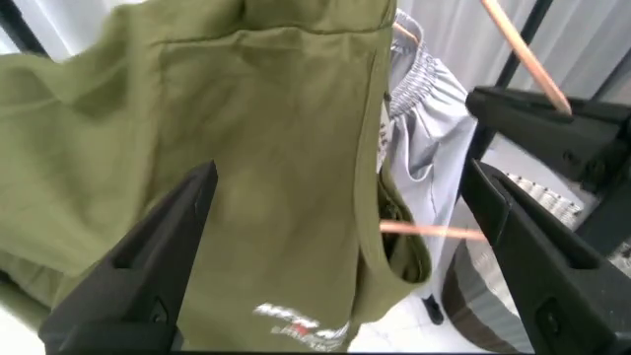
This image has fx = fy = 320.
> Compute the depth difference, the spot at pixel (448, 29) minus the spot at pixel (412, 171). Give it in centimeters. Answer in JSON.
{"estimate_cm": 65.0}
> From the camera, how far is the spot at pixel (413, 146)? Give it in centimeters. Answer in JSON.
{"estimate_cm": 45.7}
> How far away does the spot at pixel (622, 82) sit from the point where this was shot? Give it in centimeters. Answer in JSON.
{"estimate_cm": 130.2}
> How far is the spot at pixel (412, 171) to the spot at pixel (622, 82)? Give it in centimeters. Answer in JSON.
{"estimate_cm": 142.5}
> What distance is there between the spot at pixel (413, 146) and the spot at pixel (448, 29)? Give it in centimeters. Answer in JSON.
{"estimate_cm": 92.4}
> distance the spot at pixel (560, 43) and the spot at pixel (419, 311)
Give it in centimeters. Answer in JSON.
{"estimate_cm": 122.8}
